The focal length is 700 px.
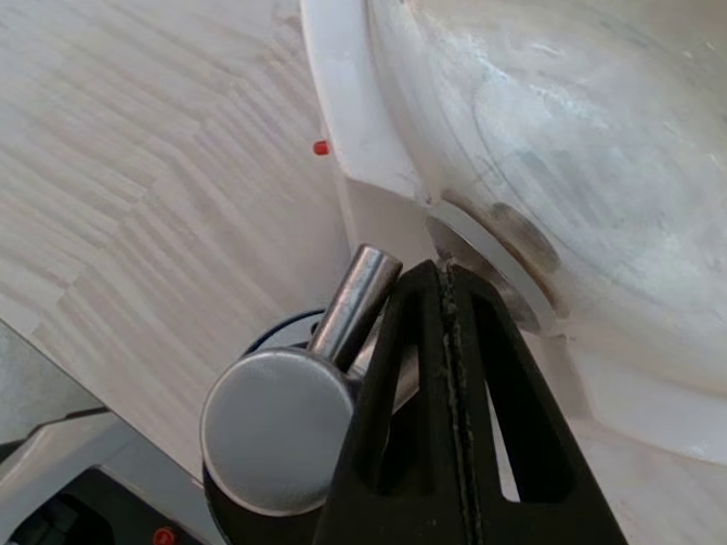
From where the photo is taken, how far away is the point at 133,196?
0.403 meters

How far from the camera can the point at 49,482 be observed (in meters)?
0.899

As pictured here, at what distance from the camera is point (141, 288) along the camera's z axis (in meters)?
0.397

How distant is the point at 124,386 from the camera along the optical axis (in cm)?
39.2

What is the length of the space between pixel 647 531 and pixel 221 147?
310 mm

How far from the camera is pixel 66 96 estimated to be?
1.372 ft

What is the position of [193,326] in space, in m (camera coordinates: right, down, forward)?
(-0.096, 0.031, 0.391)

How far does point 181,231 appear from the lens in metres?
0.395

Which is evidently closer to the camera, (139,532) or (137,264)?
(137,264)

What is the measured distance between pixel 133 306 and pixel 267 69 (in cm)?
15.4

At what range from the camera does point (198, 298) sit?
391 millimetres

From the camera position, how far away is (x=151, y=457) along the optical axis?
0.898 m

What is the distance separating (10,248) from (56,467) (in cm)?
59.4

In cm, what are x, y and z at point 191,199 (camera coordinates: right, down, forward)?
(-9.7, -4.0, 39.6)

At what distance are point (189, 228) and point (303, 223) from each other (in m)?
0.066

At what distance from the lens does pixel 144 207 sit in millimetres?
401

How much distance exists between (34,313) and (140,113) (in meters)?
0.132

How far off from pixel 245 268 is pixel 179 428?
0.320 ft

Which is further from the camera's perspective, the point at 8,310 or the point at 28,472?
the point at 28,472

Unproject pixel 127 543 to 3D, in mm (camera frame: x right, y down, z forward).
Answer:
(-312, 357, 892)

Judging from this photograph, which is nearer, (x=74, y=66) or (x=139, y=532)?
(x=74, y=66)
